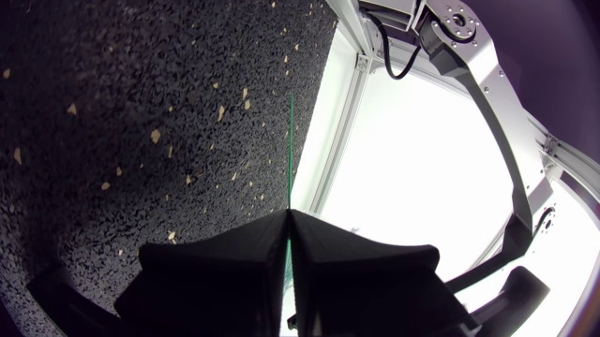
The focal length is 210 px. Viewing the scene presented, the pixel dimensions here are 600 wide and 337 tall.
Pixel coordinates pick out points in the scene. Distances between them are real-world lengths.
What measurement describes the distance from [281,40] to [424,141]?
581mm

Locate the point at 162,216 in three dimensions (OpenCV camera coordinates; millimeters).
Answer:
(-61, 28, 86)

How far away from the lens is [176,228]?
0.322ft

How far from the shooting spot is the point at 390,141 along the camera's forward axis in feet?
1.927

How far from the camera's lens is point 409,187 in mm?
601

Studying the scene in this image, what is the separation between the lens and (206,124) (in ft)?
0.311

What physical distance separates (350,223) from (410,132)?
38.1 cm

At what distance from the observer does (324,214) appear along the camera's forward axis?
0.757 m

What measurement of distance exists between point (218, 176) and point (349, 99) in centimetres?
51.4

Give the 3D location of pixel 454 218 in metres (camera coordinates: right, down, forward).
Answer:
(0.562, 0.209, 0.555)

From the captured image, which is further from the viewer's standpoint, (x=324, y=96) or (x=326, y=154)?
(x=326, y=154)

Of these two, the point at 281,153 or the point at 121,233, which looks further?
the point at 281,153

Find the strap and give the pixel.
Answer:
[290,167]

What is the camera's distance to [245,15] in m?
0.084

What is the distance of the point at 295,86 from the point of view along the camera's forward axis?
0.176m

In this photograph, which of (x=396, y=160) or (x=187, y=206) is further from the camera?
(x=396, y=160)

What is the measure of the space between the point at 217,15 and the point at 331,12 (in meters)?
0.158

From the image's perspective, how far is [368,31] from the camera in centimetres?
30.6
